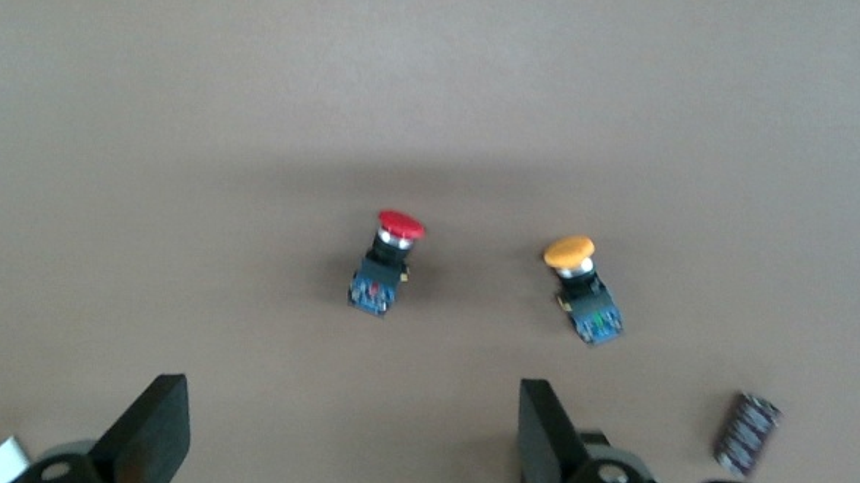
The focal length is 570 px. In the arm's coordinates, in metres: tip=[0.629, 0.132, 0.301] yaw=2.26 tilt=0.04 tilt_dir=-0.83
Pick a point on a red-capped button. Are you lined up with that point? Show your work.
Red-capped button: pixel (400, 225)
Going straight down, the gripper lands at: (394, 221)
Error right in the picture ≈ 0.004 m
Error up in the picture ≈ -0.002 m
Picture right, in the arm's axes = (cos(yaw), sin(yaw)) = (cos(2.26), sin(2.26)) = (-0.636, 0.772)
Picture up, in the arm's axes = (-sin(yaw), cos(yaw)) = (-0.772, -0.636)
Move = error right · picture right + error up · picture up = 0.004 · (-0.636, 0.772) + (-0.002) · (-0.772, -0.636) = (-0.001, 0.004) m
Goal = tip + move = (0.629, 0.132) + (-0.001, 0.004) = (0.628, 0.136) m
Length of the move = √((-0.001)² + 0.004²) = 0.004 m
Lined up (within 0.02 m)? 0.004 < 0.02, so yes
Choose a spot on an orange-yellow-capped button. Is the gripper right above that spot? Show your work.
Orange-yellow-capped button: pixel (565, 254)
Going straight down, the gripper lands at: (394, 221)
Error right in the picture ≈ 0.133 m
Error up in the picture ≈ -0.026 m
Picture right, in the arm's axes = (cos(yaw), sin(yaw)) = (cos(2.26), sin(2.26)) = (-0.636, 0.772)
Picture up, in the arm's axes = (-sin(yaw), cos(yaw)) = (-0.772, -0.636)
Move = error right · picture right + error up · picture up = 0.133 · (-0.636, 0.772) + (-0.026) · (-0.772, -0.636) = (-0.065, 0.119) m
Goal = tip + move = (0.629, 0.132) + (-0.065, 0.119) = (0.564, 0.251) m
Length of the move = √((-0.065)² + 0.119²) = 0.136 m
Lined up (within 0.02 m)? 0.136 ≥ 0.02, so no
